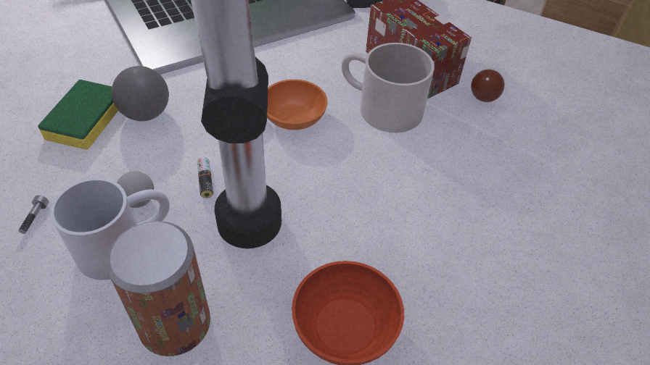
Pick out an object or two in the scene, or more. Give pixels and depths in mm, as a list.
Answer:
- box [421, 35]: 709 mm
- ball [487, 85]: 716 mm
- mug [93, 214]: 567 mm

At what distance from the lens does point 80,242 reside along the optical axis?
0.502 metres

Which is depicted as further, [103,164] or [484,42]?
[484,42]

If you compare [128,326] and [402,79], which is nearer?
[128,326]

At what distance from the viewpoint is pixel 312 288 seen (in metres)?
0.531

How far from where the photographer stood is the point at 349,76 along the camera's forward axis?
72.5 centimetres

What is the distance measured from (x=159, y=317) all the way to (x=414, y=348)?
0.231 metres

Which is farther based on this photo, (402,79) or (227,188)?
(402,79)

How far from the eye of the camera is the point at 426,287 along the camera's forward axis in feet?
1.835

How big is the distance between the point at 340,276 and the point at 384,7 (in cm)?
39.1

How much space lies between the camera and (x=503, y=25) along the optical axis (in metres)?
0.867

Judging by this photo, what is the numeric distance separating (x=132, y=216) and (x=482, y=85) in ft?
1.498

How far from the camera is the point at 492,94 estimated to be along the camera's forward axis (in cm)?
72.0

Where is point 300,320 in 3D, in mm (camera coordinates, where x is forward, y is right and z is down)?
(510, -22, 126)

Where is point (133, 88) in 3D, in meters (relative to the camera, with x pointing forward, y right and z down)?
(0.648, -0.223, -0.109)

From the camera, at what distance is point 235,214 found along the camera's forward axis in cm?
56.0

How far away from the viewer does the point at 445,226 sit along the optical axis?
24.02 inches

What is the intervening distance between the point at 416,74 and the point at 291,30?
211 mm
